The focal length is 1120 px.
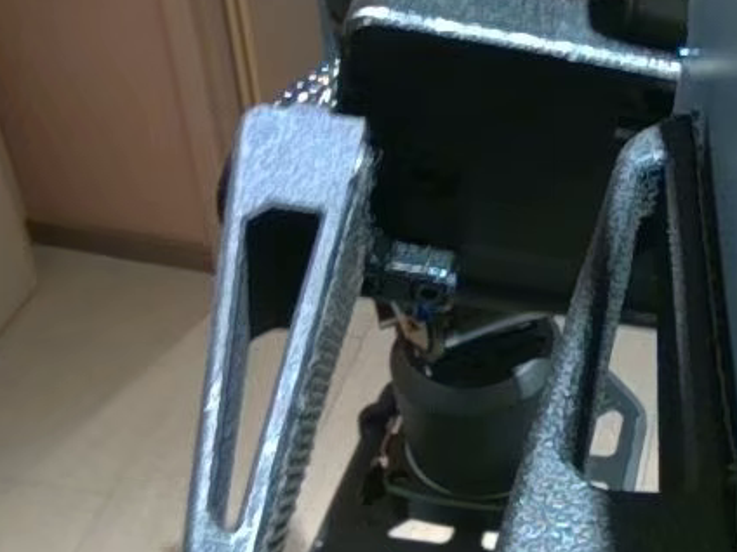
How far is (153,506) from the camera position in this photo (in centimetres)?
119.9

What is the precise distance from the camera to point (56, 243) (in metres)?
1.547

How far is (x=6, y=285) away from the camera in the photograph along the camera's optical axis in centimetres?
143.1

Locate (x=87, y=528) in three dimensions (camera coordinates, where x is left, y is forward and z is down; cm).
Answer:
(26.7, 119.5, 24.7)

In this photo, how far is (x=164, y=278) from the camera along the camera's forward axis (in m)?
1.506

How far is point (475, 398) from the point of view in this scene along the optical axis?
50.3cm

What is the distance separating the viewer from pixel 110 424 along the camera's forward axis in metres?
1.312

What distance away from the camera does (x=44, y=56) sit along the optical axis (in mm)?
1367

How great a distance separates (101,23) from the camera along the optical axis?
1.312m

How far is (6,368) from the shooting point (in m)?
1.437
